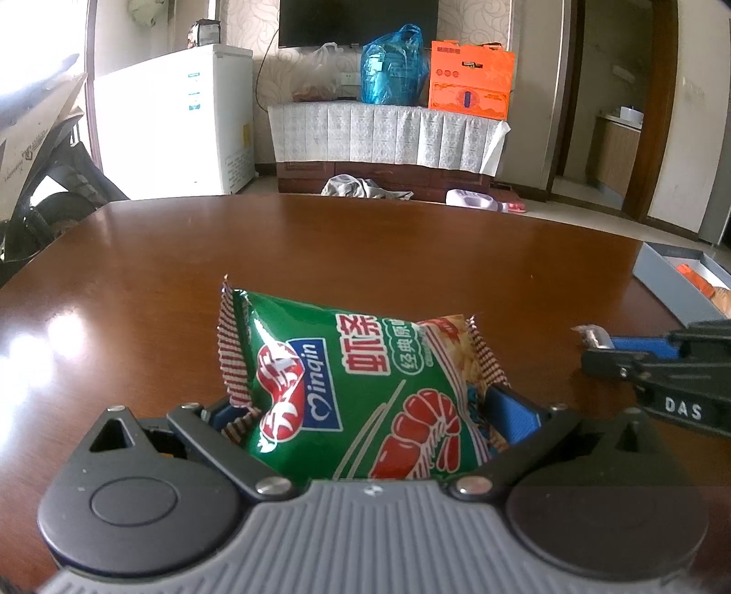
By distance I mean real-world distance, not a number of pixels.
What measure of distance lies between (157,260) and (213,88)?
4.470 feet

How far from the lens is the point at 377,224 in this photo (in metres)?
0.338

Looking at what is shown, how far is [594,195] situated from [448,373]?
9.792 feet

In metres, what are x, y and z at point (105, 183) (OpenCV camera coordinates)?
(-0.808, -0.371, 0.760)

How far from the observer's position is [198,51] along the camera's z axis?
3.385 ft

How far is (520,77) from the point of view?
1.463 meters

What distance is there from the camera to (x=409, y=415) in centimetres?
10.1

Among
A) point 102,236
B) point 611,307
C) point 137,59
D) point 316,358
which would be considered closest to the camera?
point 316,358

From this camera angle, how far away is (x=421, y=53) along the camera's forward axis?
126.7 cm

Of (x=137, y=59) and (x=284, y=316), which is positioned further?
(x=137, y=59)

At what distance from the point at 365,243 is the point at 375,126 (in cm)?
139.6

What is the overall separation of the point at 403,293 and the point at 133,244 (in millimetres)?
294

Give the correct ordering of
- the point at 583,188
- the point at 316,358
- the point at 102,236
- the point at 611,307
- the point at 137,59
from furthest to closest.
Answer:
the point at 583,188 → the point at 137,59 → the point at 102,236 → the point at 611,307 → the point at 316,358

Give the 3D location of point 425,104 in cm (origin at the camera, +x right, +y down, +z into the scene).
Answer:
(29.7, -99.7, 146.8)

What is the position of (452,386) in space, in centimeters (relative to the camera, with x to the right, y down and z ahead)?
(3.1, 3.0, 11.5)

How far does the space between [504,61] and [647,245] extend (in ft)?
4.582

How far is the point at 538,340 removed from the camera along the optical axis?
20.8 centimetres

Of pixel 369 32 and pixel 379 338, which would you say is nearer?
pixel 379 338

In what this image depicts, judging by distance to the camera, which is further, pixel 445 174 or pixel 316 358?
pixel 445 174

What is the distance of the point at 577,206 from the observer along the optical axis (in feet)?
6.278

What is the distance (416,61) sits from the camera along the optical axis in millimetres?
1285

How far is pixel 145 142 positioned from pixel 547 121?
2.229 metres

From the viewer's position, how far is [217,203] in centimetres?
38.9
